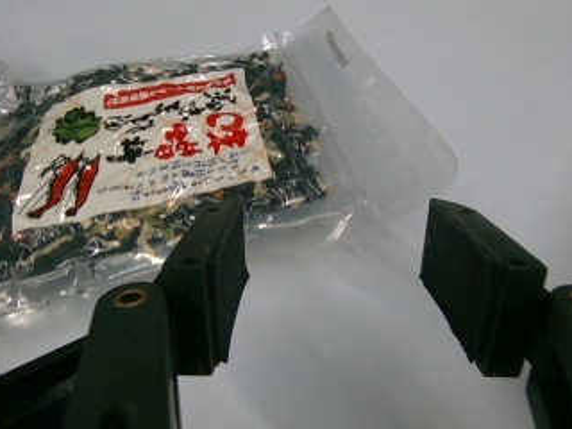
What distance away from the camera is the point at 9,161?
20.3 cm

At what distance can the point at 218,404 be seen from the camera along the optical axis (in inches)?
5.87

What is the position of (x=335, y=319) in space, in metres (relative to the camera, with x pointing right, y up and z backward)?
(0.021, -0.044, -0.163)

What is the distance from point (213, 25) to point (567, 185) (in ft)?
0.89

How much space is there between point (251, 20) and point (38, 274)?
242 millimetres

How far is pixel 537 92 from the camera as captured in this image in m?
0.23

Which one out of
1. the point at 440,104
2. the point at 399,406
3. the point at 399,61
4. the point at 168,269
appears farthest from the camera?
the point at 399,61

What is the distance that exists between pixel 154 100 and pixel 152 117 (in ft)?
0.05

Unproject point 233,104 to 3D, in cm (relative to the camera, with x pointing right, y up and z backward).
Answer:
(-3.0, 6.2, -22.1)

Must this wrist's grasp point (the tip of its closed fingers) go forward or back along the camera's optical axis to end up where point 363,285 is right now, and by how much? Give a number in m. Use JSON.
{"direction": "forward", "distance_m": 0.058}

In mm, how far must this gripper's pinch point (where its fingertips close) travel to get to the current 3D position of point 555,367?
61

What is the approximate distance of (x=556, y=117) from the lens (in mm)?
211

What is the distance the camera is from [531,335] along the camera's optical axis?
0.233 feet

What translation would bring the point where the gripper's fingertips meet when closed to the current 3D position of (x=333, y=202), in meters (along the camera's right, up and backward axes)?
(0.011, 0.012, -0.083)

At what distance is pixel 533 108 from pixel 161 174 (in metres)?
0.21

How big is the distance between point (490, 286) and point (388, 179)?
5.25 inches

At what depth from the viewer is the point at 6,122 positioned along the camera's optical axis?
234mm

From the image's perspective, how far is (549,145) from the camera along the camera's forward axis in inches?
7.91

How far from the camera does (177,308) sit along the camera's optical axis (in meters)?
0.07

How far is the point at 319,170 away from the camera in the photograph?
0.20 m

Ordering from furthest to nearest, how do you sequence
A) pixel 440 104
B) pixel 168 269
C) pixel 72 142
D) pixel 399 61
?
1. pixel 399 61
2. pixel 440 104
3. pixel 72 142
4. pixel 168 269

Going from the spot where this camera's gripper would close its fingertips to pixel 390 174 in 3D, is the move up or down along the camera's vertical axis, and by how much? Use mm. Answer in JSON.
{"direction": "up", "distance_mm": 28}

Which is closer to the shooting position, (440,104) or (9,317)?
(9,317)

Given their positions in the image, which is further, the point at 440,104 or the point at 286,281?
the point at 440,104

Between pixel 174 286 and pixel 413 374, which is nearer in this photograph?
pixel 174 286

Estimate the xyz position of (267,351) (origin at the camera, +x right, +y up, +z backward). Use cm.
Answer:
(-0.7, -5.6, -15.8)

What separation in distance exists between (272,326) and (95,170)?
0.12 meters
